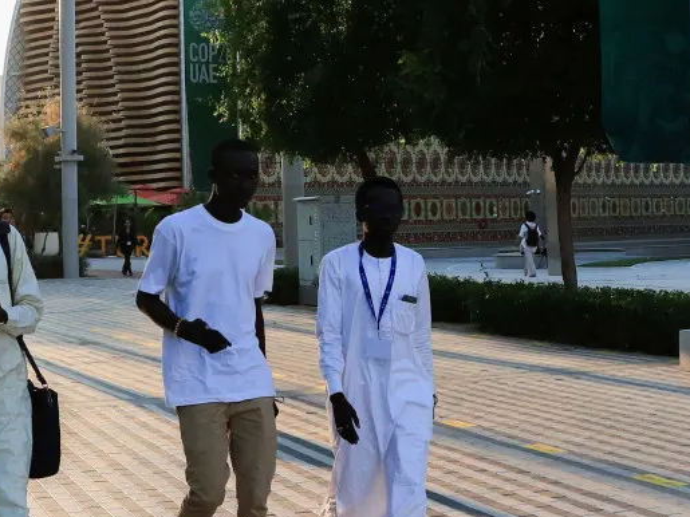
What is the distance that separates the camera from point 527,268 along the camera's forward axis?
32.2m

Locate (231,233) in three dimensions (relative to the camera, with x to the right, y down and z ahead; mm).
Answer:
(-396, -86, 5163)

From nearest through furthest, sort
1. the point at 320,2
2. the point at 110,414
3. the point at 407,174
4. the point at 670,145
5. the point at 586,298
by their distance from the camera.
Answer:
the point at 110,414, the point at 670,145, the point at 586,298, the point at 320,2, the point at 407,174

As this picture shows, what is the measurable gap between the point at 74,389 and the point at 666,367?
5.69 m

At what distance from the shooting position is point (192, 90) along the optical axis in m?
26.3

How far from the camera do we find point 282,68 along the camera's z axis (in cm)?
2095

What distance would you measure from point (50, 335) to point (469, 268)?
2060 centimetres

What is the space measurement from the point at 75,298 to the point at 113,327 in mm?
7880

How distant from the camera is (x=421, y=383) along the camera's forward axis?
5.44 metres

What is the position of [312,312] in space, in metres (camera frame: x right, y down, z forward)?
(-0.51, 0.85, 23.42)

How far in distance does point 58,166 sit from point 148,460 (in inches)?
1243

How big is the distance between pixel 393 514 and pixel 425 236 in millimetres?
54610

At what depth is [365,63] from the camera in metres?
20.1

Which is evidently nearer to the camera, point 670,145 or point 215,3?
point 670,145

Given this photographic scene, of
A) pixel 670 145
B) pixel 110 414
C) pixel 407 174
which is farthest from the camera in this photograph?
pixel 407 174

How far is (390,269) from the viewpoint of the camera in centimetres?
543

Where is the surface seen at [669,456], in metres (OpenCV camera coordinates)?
(1.95, 1.20, 9.33)

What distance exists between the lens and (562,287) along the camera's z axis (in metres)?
17.9

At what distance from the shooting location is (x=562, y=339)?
1739cm

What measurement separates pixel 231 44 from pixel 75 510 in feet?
48.2

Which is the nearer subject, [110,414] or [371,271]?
[371,271]

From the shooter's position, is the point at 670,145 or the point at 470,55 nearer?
the point at 670,145

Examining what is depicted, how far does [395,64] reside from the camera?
19.7 meters
